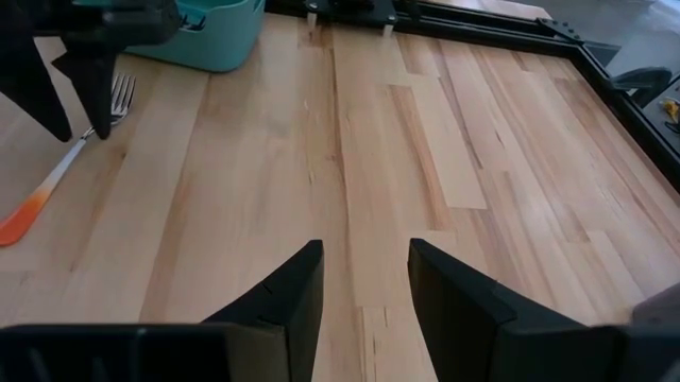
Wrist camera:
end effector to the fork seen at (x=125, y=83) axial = 25.0 centimeters
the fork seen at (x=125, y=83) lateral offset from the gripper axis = Left: 21.6 centimeters
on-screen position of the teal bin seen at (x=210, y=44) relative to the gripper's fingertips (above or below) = Above
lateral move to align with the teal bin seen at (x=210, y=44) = Left: 13.2 centimeters
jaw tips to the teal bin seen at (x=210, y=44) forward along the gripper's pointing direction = 26.1 centimeters
